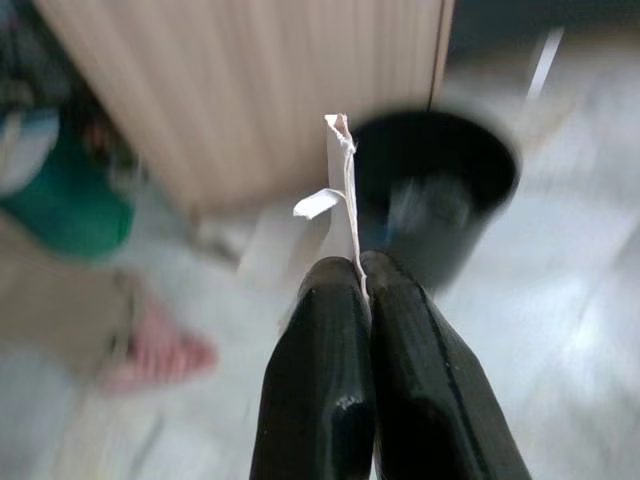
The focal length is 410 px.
Depth to pixel (398, 222), please. Answer in inches. Answer in a sentence. The scene depth at pixel (398, 222) is 33.2 inches.
Estimate the true distance between pixel (135, 338) and pixel (398, 222). Answer in inches. Answer in a sentence. Pixel (135, 338) and pixel (398, 222) are 21.7 inches apart.
Out of pixel (578, 359) and pixel (52, 196), which one is the farther away? Answer in a sentence. Between pixel (578, 359) and pixel (52, 196), the more distant from the lens is pixel (52, 196).
Length of the straight line joining pixel (512, 360) and pixel (636, 376)? Answer in inches. Answer in a sentence. Pixel (512, 360) and pixel (636, 376) sit about 8.2 inches from each other.
what is distance of pixel (135, 338) to the camera
Answer in inches. Answer in a sentence. The distance between the lens and pixel (135, 338) is 28.4 inches.
